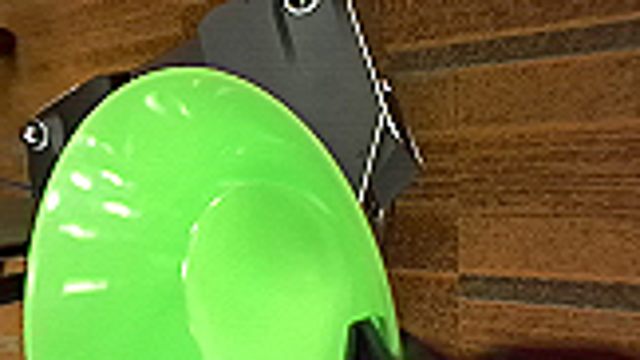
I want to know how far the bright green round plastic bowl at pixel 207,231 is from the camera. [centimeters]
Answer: 18.1 cm
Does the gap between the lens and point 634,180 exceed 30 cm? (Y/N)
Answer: Y
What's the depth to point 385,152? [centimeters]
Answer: 48.2 cm
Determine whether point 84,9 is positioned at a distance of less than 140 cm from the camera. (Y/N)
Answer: Y
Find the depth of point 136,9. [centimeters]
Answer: 94.8 cm
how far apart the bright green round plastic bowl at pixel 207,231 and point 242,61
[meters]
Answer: 0.417 m
